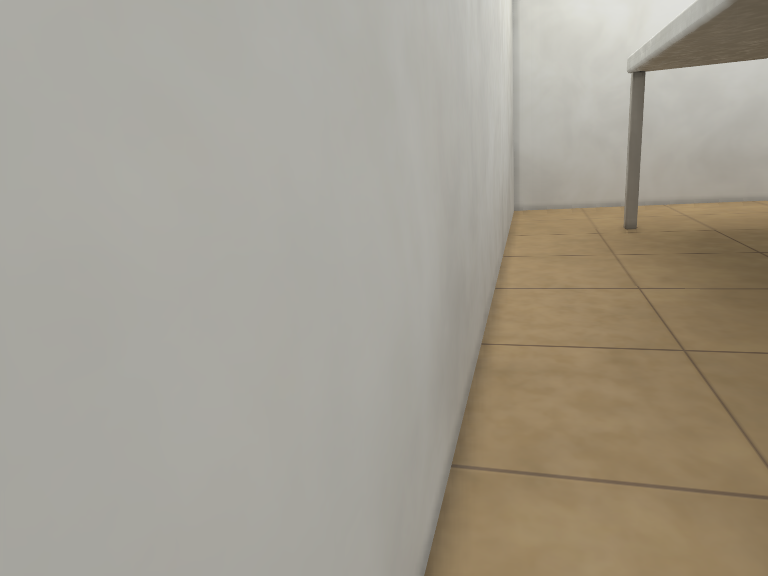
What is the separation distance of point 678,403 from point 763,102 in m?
2.708

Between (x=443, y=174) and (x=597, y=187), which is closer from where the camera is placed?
(x=443, y=174)

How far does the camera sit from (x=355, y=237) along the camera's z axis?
316mm

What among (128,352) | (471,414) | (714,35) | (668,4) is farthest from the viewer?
(668,4)

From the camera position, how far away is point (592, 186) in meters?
3.024

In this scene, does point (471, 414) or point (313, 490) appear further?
point (471, 414)

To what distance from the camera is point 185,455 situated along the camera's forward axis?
0.528 ft

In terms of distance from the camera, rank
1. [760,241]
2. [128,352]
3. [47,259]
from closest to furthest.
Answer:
[47,259] → [128,352] → [760,241]

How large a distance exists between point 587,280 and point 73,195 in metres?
1.574

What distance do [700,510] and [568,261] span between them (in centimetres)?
128.8

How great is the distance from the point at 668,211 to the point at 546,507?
2.569 m

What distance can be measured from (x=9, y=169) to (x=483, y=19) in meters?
1.242

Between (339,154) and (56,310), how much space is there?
0.198m

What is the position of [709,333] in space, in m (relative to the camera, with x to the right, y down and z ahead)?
(0.696, 0.097, 1.071)

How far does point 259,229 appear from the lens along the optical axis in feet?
0.671

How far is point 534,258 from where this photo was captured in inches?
73.61

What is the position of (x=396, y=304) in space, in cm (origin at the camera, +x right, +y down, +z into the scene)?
(1.0, 1.4, 41.3)

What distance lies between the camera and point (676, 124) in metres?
2.819

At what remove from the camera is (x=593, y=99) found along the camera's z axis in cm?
289.6

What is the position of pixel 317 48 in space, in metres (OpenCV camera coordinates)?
(-0.034, -0.124, 0.260)

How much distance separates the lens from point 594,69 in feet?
9.364

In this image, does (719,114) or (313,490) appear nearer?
(313,490)

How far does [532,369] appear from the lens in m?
0.968
